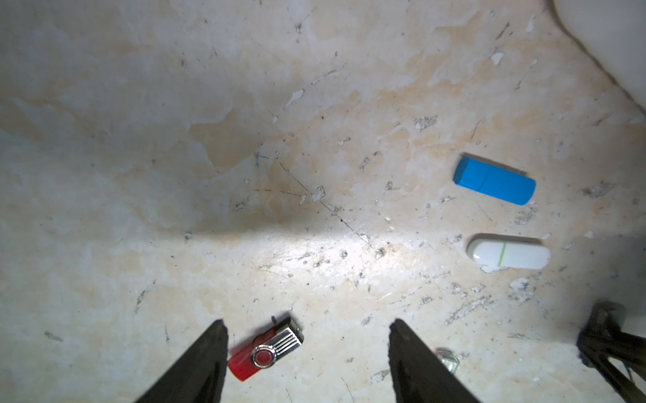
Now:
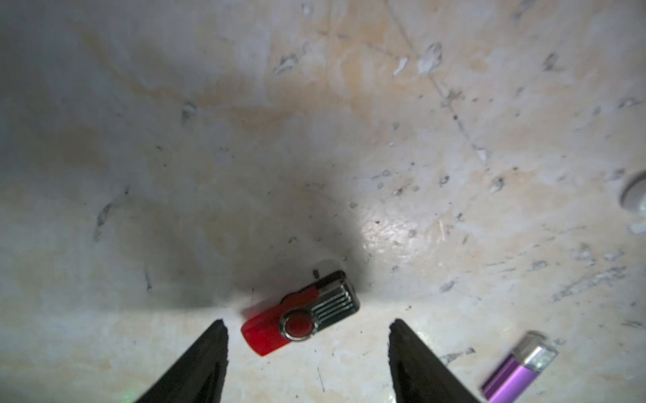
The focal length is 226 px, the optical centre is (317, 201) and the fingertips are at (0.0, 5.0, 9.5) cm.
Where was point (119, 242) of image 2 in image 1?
[149, 312]
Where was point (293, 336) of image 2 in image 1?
[261, 365]
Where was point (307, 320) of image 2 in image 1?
[269, 352]
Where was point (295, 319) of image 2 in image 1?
[261, 352]
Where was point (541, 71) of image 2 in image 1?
[385, 190]
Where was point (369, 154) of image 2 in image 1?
[294, 246]
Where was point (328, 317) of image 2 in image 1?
[283, 350]
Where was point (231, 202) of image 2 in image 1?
[216, 281]
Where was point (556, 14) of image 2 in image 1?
[384, 163]
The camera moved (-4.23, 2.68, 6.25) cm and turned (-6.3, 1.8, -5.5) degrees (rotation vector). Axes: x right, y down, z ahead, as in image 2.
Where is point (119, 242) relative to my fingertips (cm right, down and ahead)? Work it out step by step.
In image 1: (149, 312)
Lens distortion: small, but non-square pixels can throw off triangulation
Estimated depth ≈ 9.4 cm
Right of the camera = (x - centre x) * depth / focal length = (119 - 317) * 9.4 / 226 = -8.2 cm
Down from the camera = (y - centre y) * depth / focal length = (242 - 201) * 9.4 / 226 = 1.7 cm
Offset = (right, down, depth) - fingertips = (-8.2, 1.7, 9.4) - (0.0, 5.0, 9.5) = (-8.2, -3.3, -0.1) cm
Between the fingers? no
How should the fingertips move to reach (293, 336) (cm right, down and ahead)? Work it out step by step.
In image 1: (261, 365)
Lens distortion: small
With the camera's turn undone = (261, 365) rotated by (6.3, -1.8, 5.5) degrees = (244, 325)
Shift in x = 244 - 293 = -49 px
Pixels from centre = 244 - 317 = -73 px
Depth = (focal length * move right - pixels from centre * move ahead) / shift = (226 * (-4.23) - (-73) * 6.25) / (-49) = (-955.98 - (-456.25)) / (-49) = -499.73 / (-49) = 10.2 cm
Right of the camera ≈ -1.1 cm
Down from the camera ≈ 5.7 cm
Offset = (right, down, depth) - fingertips = (-1.1, 5.7, 10.2) - (0.0, 5.0, 9.5) = (-1.1, 0.7, 0.7) cm
Between the fingers? yes
